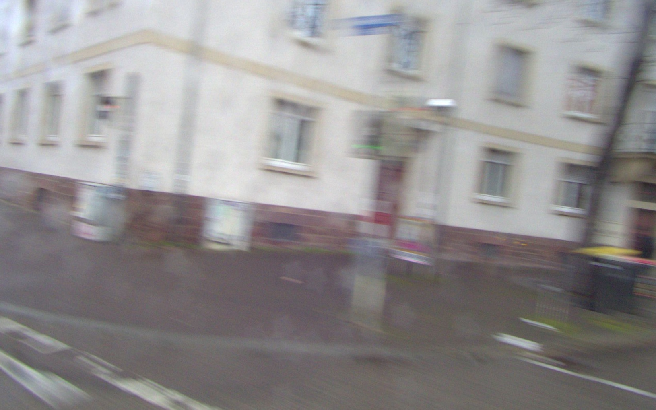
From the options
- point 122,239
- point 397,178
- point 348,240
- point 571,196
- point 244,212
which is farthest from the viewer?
point 571,196

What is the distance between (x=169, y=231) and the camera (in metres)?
8.11

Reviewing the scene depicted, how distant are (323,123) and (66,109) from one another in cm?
656

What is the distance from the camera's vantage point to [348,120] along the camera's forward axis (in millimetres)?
10234

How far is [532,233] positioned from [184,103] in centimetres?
1104

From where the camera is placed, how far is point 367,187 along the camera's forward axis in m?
10.7

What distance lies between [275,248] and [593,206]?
23.4 feet

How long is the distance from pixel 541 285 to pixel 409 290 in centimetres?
390

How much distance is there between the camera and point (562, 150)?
43.2ft

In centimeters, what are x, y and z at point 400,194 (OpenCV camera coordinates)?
(216, -31, 1199)

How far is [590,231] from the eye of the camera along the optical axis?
9036 millimetres

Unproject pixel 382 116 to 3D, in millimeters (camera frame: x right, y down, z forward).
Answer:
(705, -1101, 5182)

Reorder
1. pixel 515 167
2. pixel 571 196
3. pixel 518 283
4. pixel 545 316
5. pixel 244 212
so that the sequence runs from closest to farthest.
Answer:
pixel 545 316
pixel 244 212
pixel 518 283
pixel 515 167
pixel 571 196

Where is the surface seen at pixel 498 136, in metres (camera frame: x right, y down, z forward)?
(5.16, -2.01, 12.34)

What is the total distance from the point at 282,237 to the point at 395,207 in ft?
13.1

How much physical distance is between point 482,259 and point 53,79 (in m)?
13.2

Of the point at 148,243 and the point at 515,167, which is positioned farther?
the point at 515,167

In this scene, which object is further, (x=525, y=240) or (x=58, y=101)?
(x=525, y=240)

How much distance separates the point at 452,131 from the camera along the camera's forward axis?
1160 cm

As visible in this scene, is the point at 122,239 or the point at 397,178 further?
the point at 397,178

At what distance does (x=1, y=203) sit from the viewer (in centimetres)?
1155

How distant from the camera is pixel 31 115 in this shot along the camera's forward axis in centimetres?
1145

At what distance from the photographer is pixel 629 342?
21.2 feet
